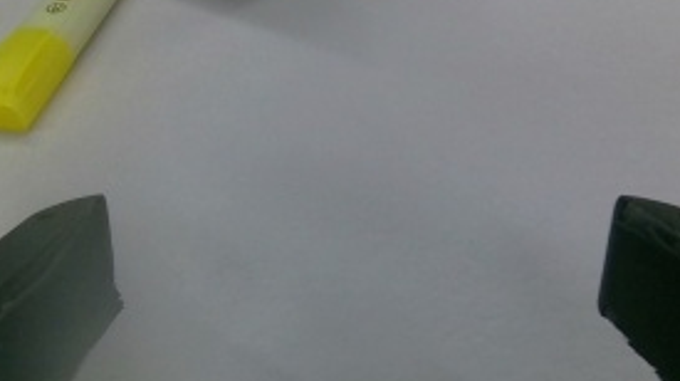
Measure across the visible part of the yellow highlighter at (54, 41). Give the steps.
True size ≈ 2.3 cm
Edges: (26, 19), (75, 57)
Size in the image = √((75 − 26)² + (57 − 19)²) = 62 px
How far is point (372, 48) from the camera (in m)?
0.217
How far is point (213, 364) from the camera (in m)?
0.126
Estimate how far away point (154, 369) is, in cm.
12.5
